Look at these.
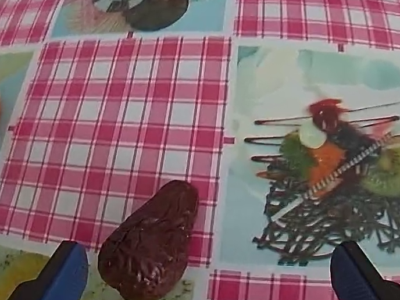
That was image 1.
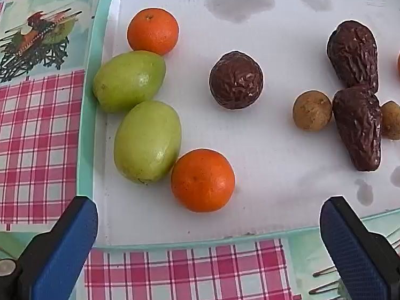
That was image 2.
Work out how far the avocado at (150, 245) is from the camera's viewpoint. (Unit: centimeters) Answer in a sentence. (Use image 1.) The avocado at (150, 245) sits about 12.9 cm away.
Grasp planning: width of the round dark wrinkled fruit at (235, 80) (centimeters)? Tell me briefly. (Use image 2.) Around 3.5 cm, I'd say.
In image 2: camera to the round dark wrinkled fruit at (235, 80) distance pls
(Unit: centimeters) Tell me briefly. Somewhere near 19.8 cm.
